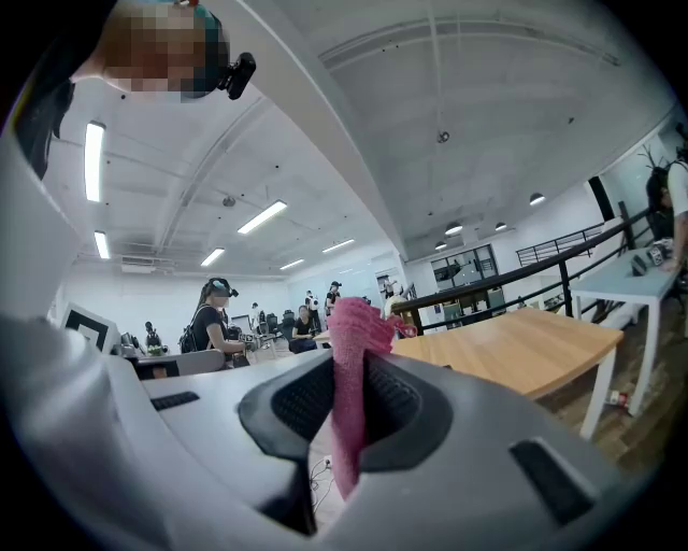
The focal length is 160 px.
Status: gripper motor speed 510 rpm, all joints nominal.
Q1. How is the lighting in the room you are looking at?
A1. Bright, from ceiling lights

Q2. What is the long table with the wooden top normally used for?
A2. It is normally used as a surface for working at or putting things on.

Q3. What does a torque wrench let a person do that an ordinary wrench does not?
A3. It lets them tighten a bolt or nut to a specific torque.

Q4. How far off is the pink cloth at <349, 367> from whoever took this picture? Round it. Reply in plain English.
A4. Measured from the camera, the pink cloth at <349, 367> is 0.1 metres away.

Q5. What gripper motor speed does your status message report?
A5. 510 rpm

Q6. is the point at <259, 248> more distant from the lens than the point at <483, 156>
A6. yes

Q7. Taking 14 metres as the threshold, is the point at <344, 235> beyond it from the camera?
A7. no

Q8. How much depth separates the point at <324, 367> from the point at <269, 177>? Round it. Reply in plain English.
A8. Seen from the camera, the point at <269, 177> lies further off than the point at <324, 367> by about 2.6 metres.

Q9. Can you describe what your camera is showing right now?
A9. A fisheye view of a bright, white-walled workspace shows a gripper holding a pink cloth, with tables, a dark railing and several people around the room.

